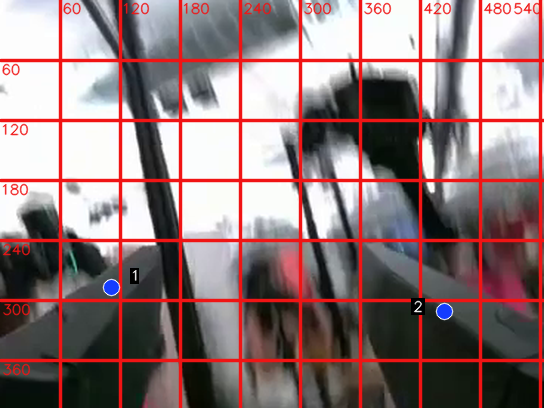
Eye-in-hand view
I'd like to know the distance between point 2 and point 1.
5.3 cm

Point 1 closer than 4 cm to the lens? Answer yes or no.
no

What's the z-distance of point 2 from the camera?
7.8 cm

